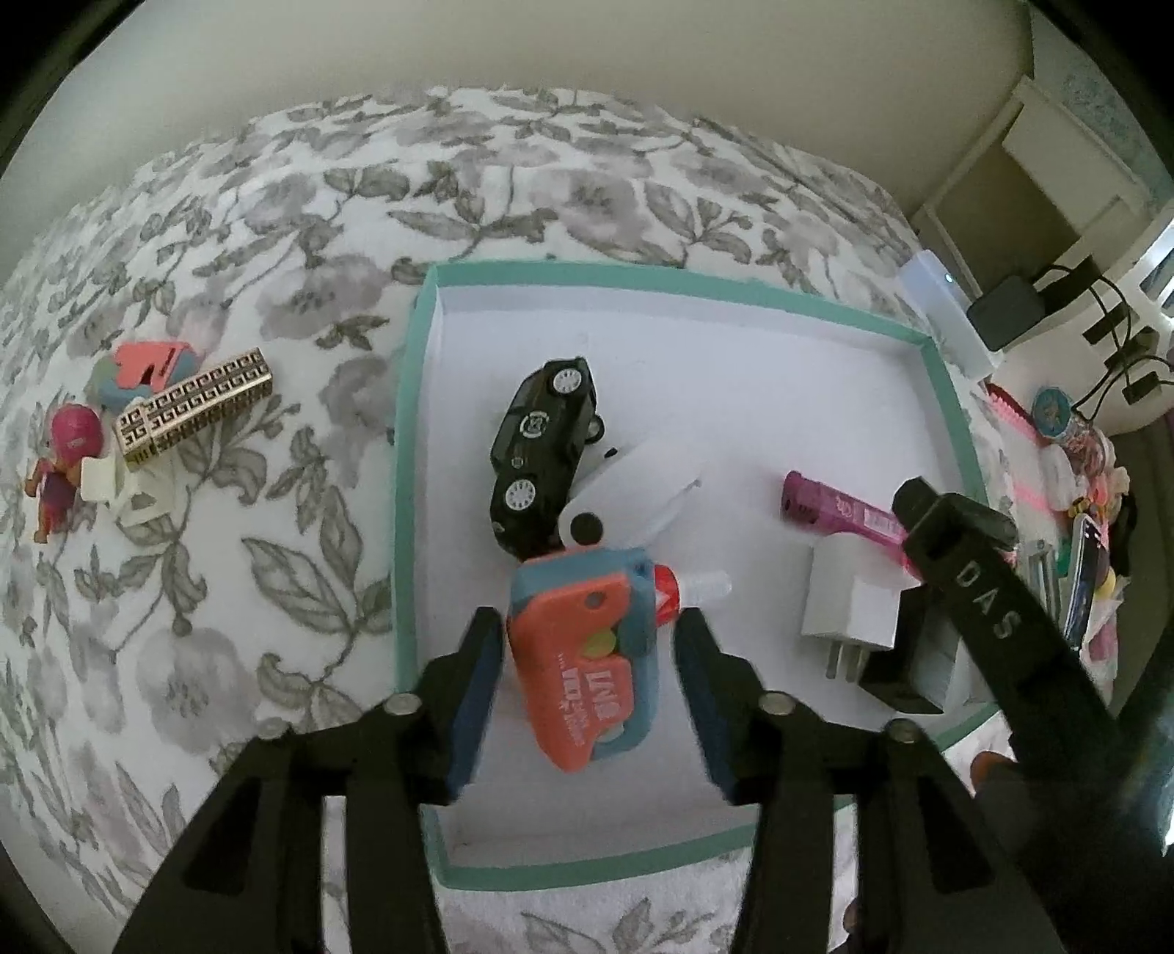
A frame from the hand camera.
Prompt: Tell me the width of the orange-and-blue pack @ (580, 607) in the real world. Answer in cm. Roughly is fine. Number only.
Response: 4

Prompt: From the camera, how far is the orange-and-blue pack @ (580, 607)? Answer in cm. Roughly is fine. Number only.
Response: 11

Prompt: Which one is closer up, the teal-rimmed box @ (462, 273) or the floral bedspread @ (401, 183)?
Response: teal-rimmed box

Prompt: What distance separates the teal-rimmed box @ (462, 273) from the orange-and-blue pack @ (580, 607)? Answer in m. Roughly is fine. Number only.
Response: 0.15

